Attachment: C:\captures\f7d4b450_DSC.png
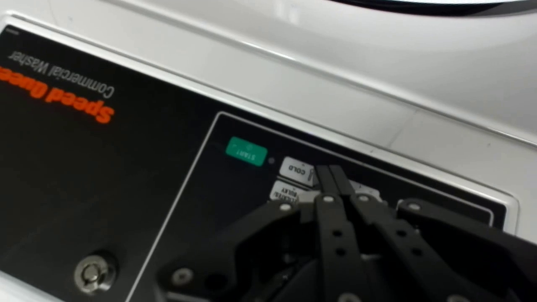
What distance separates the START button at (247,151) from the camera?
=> 18.6 centimeters.
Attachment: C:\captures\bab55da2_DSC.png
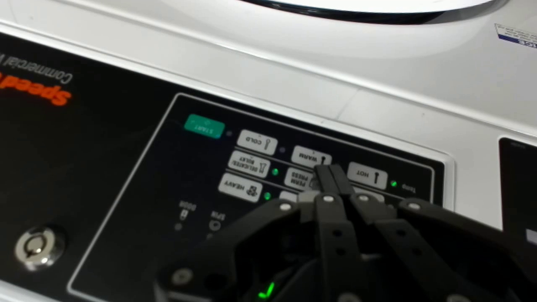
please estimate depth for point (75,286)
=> 14.3 centimeters.
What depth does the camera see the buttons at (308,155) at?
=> 18.7 centimeters.
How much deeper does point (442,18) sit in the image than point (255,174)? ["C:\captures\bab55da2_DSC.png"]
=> 12.7 centimeters.
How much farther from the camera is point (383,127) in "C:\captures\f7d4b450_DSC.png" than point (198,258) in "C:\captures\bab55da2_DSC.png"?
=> 10.3 centimeters.
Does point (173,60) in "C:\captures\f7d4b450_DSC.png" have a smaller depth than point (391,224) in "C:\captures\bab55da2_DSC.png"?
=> No.
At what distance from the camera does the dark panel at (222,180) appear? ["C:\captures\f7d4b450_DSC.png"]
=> 17.9 centimeters.
